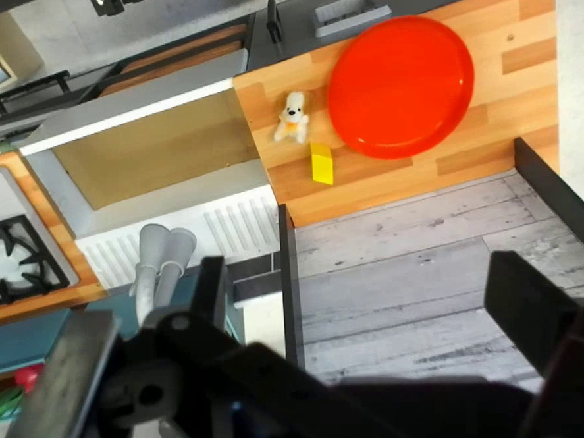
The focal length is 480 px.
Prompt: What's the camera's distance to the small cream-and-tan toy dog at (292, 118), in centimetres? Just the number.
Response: 62.0

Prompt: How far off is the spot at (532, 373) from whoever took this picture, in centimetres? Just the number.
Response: 42.4

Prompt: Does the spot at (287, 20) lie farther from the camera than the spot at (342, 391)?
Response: yes

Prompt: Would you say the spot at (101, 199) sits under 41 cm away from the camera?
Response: no

